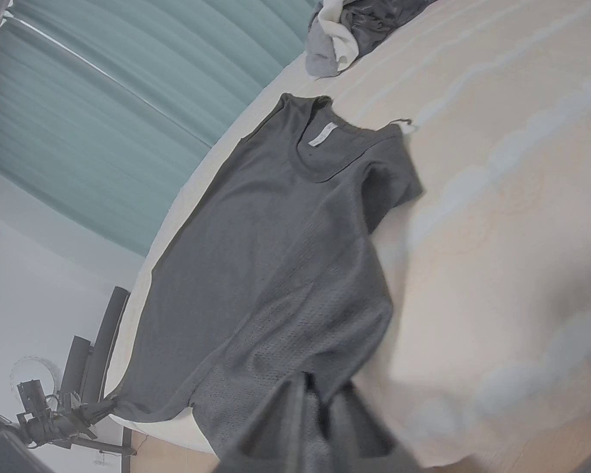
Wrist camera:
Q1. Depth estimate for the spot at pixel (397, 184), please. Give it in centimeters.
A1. ~10.8 cm

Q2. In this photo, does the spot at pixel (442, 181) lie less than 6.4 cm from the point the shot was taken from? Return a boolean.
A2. false

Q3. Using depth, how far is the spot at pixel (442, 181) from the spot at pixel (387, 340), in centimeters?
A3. ~8.2 cm

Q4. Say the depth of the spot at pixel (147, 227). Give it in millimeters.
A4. ~2088 mm

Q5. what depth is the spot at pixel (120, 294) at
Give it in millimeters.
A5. ~1953 mm

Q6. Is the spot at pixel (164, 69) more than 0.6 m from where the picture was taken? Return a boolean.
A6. true

